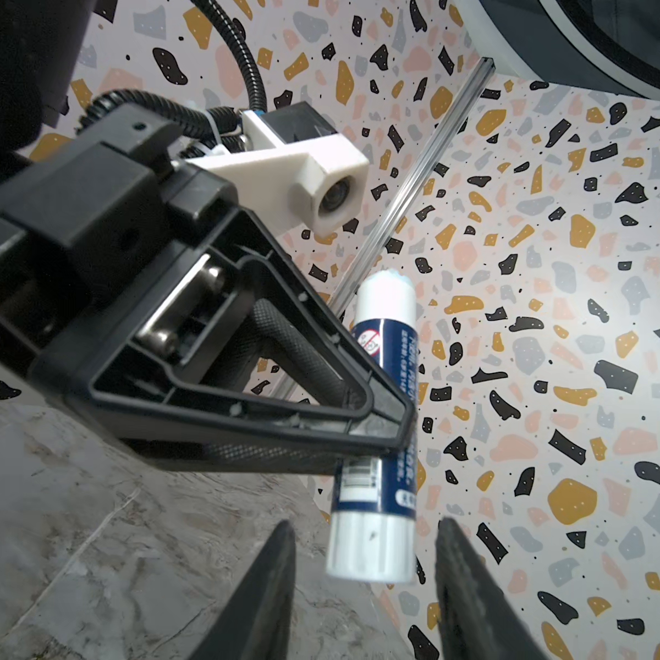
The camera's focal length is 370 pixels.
Required end-effector translation to the blue-and-white glue stick at (x=373, y=496)?
Answer: 0.3 cm right / 0.4 cm up / 0.8 cm forward.
